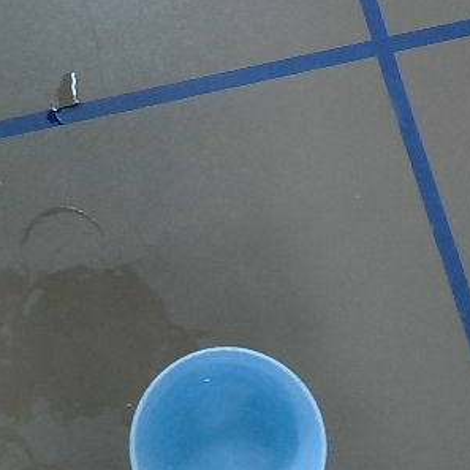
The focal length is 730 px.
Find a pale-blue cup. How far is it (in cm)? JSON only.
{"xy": [227, 432], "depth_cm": 36.1}
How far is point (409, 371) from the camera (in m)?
0.379
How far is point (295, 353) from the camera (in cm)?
37.9
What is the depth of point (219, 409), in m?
0.363
